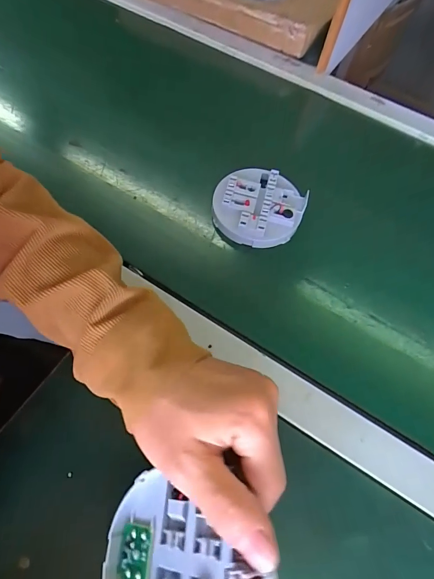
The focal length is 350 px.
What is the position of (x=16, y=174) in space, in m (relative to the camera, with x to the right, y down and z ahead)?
(-0.154, -0.088, 0.266)

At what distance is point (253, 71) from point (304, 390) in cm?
52.0

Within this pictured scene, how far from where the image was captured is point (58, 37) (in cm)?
78.9

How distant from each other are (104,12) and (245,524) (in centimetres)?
80.7

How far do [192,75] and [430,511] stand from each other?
2.410 feet

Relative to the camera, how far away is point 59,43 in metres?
0.81

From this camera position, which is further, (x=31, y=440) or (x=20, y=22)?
(x=20, y=22)

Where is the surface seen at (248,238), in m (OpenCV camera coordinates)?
(0.034, -0.056, 0.382)

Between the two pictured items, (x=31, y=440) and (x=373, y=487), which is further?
(x=31, y=440)

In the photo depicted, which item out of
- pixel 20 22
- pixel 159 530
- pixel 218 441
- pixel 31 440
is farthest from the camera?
pixel 20 22

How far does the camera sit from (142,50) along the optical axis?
67.7 cm

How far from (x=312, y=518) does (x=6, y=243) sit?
0.32 m

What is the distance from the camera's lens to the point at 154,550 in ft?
0.69

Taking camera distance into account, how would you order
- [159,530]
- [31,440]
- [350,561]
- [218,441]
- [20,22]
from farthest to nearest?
1. [20,22]
2. [31,440]
3. [350,561]
4. [159,530]
5. [218,441]

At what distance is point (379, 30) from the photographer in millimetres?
1157

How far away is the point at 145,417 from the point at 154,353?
0.04 m

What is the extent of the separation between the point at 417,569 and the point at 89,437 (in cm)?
29.6

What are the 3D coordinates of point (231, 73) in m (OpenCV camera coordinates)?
(0.025, -0.378, 0.609)

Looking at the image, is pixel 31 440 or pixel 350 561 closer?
pixel 350 561

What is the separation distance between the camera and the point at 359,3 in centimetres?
50.9

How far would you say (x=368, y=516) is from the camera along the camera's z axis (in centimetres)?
28.0

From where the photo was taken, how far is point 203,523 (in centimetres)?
20.4

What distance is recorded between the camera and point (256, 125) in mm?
733
